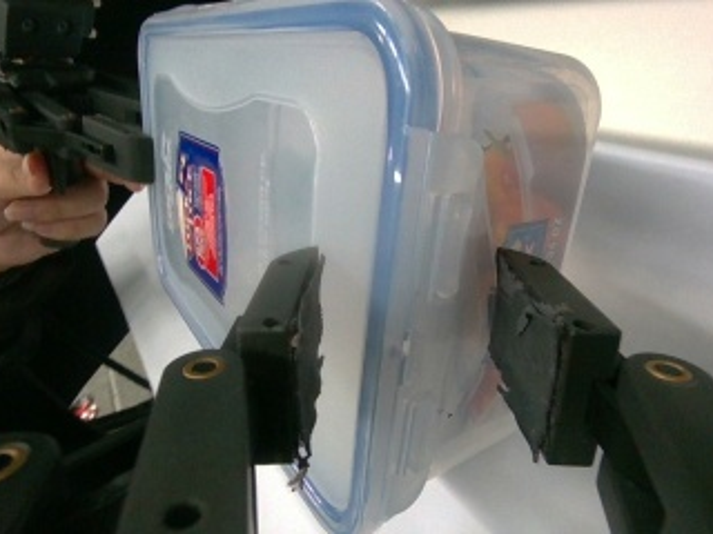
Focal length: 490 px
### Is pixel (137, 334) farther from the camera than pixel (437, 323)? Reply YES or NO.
YES.

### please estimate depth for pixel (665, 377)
Estimated at 66 millimeters.

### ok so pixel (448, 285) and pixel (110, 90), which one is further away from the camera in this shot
Pixel (110, 90).

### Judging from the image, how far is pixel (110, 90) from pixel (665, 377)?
About 301 millimeters apart.

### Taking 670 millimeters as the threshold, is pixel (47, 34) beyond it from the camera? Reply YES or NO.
NO.

